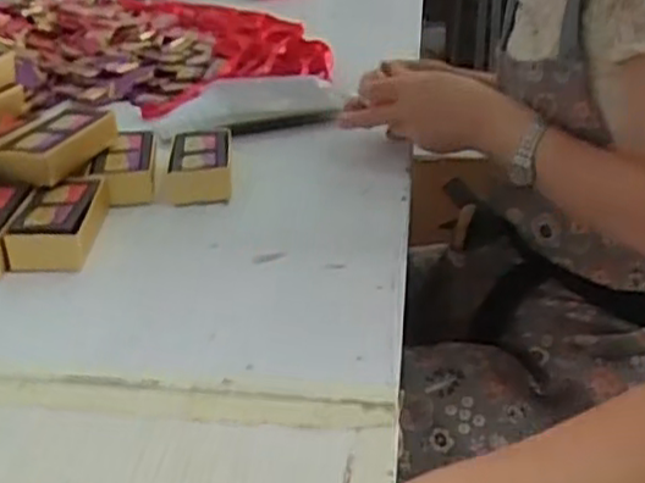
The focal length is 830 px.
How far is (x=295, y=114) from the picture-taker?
89.9 centimetres

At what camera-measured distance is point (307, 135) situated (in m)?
0.870

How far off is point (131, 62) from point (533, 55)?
58.7 centimetres

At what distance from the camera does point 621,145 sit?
0.688 m

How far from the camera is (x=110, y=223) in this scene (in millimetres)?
697

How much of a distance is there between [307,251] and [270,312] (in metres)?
0.085

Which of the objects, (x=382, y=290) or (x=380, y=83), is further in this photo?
(x=380, y=83)

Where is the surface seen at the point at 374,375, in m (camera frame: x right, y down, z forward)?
(0.032, 0.082, 0.511)

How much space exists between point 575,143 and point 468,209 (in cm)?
21.8

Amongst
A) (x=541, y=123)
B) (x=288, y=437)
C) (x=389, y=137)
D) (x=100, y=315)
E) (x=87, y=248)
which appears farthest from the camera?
(x=389, y=137)

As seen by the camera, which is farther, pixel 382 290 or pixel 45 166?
pixel 45 166

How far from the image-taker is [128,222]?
2.322 feet

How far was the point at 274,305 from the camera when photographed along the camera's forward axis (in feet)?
1.932

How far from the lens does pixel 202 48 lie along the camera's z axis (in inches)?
46.81

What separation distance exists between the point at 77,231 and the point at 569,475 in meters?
0.446

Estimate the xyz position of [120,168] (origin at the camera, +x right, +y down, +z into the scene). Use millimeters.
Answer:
(-183, -66, 738)

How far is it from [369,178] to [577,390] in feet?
0.880

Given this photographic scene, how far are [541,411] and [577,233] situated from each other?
0.542 ft

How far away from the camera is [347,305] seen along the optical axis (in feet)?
1.920

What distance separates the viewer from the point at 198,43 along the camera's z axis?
121.1 cm

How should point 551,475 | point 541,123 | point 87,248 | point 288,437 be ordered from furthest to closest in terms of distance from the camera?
point 541,123, point 87,248, point 288,437, point 551,475

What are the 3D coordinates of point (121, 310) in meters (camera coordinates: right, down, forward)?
(-0.143, 0.049, 0.584)

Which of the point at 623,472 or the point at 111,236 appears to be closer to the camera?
the point at 623,472
